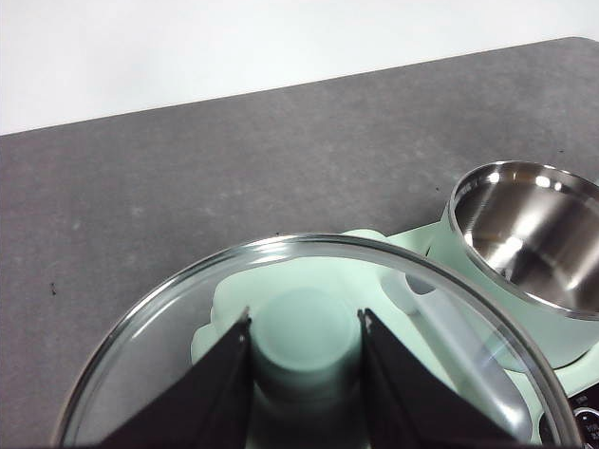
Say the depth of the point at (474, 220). Estimated at 398 mm.
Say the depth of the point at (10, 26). Estimated at 492 mm.
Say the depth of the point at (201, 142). Estimated at 596 mm.
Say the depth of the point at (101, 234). Estimated at 478 mm.
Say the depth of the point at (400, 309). Estimated at 335 mm.
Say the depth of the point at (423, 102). Estimated at 694 mm.
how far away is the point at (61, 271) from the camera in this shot Estimated at 443 mm.
